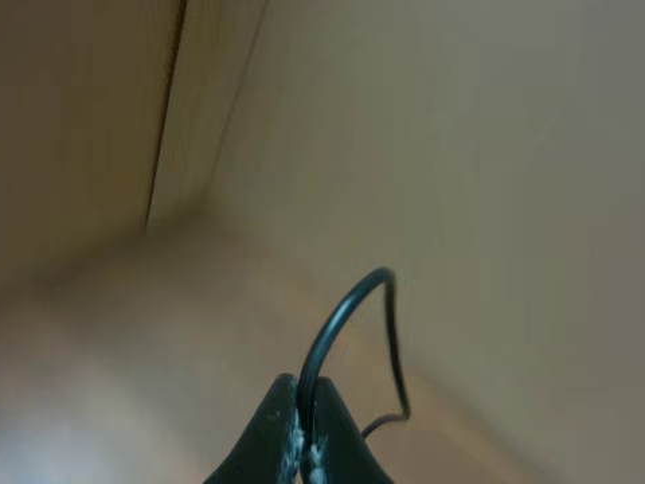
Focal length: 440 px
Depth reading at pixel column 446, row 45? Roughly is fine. 40 cm
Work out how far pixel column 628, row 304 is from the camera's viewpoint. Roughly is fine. 42 cm
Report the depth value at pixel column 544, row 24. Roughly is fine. 35 cm
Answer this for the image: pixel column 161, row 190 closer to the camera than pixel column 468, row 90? no
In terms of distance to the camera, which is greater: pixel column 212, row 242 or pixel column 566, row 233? pixel column 212, row 242
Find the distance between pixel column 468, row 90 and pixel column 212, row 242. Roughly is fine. 40 cm
